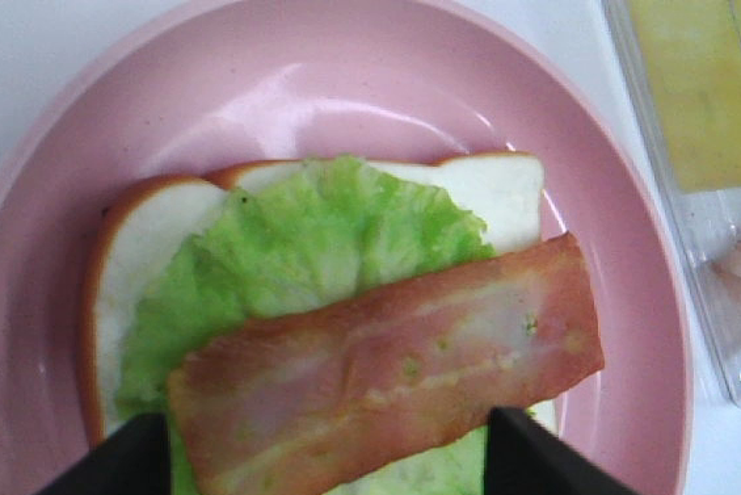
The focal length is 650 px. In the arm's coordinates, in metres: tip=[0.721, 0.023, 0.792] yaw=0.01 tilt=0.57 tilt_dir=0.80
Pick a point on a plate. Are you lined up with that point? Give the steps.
Plate: at (220, 84)
Where the gripper would land: (277, 432)
Error right in the image: about -0.008 m
Error up in the image: about 0.083 m
Image right, in the arm's axes = (cos(yaw), sin(yaw)) = (cos(0.01), sin(0.01)) = (1.000, 0.010)
Image up, in the arm's axes = (-sin(yaw), cos(yaw)) = (-0.010, 1.000)
Move = error right * image right + error up * image up = -0.008 * (1.000, 0.010) + 0.083 * (-0.010, 1.000) = (-0.009, 0.083) m
Goal = tip + move = (0.721, 0.023) + (-0.009, 0.083) = (0.712, 0.106) m
Length of the move = sqrt((-0.009)^2 + 0.083^2) = 0.083 m
Lined up (within 0.02 m)? 0.083 >= 0.02, so no
